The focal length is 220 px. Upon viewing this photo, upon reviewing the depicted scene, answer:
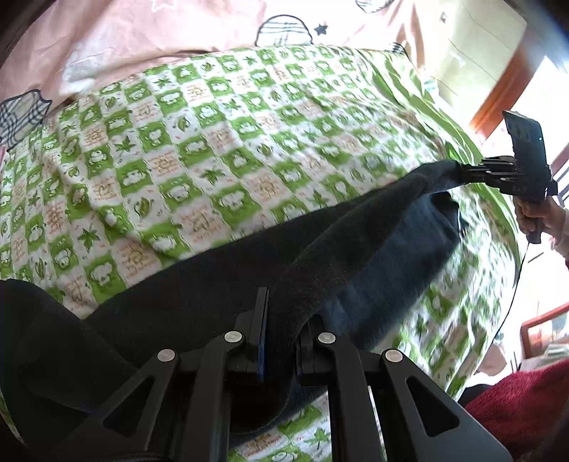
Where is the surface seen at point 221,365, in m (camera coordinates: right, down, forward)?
(-0.019, 0.042, 0.062)

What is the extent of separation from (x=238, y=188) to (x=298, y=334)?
0.176 metres

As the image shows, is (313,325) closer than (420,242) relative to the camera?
Yes

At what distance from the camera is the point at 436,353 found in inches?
7.44

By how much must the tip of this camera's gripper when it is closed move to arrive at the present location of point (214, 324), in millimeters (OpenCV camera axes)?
(-46, 26, 11)

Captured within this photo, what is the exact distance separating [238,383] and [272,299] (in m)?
0.048

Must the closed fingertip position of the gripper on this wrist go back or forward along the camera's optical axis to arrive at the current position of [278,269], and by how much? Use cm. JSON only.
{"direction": "forward", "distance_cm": 4.1}

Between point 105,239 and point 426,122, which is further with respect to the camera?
point 426,122

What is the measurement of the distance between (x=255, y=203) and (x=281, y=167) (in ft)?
0.219

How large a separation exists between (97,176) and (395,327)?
0.368 metres

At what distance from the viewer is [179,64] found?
0.241m

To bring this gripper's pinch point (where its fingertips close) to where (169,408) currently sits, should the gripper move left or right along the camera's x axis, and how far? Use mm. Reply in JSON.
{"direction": "left", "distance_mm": 34}

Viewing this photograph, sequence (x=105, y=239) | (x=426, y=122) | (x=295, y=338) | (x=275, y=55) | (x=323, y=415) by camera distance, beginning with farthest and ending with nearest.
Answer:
1. (x=426, y=122)
2. (x=275, y=55)
3. (x=105, y=239)
4. (x=323, y=415)
5. (x=295, y=338)

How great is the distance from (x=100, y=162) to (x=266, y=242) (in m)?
0.223

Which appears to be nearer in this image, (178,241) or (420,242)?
(178,241)

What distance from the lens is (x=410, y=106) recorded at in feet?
1.397

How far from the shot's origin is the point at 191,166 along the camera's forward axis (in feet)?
0.746

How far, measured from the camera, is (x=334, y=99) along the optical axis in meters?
0.341

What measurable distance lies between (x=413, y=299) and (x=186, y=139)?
1.073 ft

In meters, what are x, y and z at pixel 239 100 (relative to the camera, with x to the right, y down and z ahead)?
(-0.062, -0.211, 0.281)

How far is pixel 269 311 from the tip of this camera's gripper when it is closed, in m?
0.032

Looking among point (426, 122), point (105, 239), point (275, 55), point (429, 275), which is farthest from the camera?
point (426, 122)

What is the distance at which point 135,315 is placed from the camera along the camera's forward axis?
0.138 meters

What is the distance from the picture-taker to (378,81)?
1.343 feet

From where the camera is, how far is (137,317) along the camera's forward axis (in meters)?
0.138

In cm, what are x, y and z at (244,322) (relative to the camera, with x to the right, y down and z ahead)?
(-1.6, 3.7, 9.1)

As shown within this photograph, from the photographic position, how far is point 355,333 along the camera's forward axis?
6.70 inches
